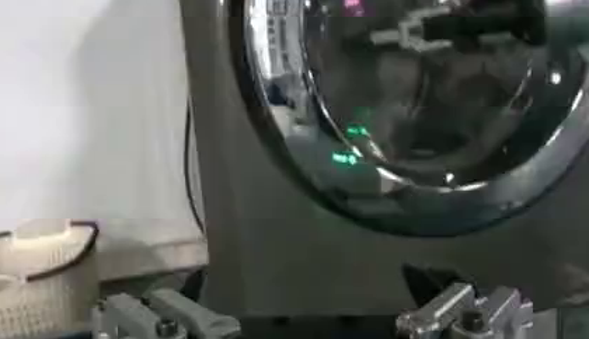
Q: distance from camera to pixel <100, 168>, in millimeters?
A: Estimated at 1295 mm.
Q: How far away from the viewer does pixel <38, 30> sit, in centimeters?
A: Maybe 121.4 cm.
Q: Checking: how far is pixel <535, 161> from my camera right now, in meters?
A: That's 0.617 m.
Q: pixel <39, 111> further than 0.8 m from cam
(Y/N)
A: Y
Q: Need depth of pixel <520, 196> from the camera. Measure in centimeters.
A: It's 62.0 cm away.
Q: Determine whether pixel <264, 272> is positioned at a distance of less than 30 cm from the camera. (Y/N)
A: N
